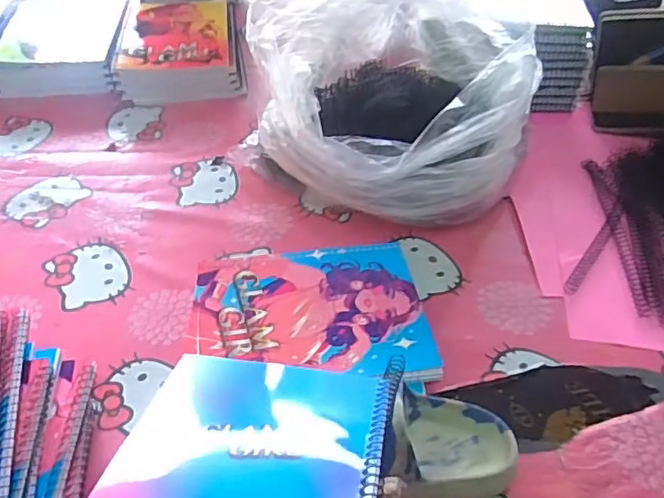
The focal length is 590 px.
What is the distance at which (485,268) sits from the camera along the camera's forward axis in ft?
1.92

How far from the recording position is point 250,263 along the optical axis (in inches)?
22.21

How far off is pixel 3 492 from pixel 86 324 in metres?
0.20

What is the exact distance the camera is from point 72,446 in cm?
40.9

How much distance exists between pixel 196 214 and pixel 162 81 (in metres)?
0.24

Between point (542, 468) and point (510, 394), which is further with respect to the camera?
point (510, 394)

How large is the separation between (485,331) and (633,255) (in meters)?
0.18

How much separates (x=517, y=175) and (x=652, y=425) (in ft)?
0.98

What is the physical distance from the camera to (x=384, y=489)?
31.7 centimetres

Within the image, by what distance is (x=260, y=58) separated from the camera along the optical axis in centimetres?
55.0

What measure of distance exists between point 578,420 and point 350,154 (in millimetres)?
286

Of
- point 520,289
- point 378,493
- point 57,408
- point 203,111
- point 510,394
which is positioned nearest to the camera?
point 378,493

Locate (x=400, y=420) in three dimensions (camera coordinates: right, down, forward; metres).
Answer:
(0.045, 0.113, 0.393)

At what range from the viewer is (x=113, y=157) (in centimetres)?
69.4

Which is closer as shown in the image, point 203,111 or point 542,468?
point 542,468

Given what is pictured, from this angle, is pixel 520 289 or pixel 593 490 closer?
pixel 593 490

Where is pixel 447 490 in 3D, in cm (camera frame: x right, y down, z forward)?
(7.7, 16.0, 39.8)

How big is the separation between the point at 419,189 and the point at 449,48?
20.4cm

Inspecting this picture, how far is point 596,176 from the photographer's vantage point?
2.213 ft

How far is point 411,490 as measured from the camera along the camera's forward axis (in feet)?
1.28

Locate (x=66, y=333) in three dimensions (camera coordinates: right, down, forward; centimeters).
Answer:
(-23.6, 7.4, 51.9)

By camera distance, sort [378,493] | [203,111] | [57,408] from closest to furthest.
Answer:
1. [378,493]
2. [57,408]
3. [203,111]

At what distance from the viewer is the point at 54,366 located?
442 mm
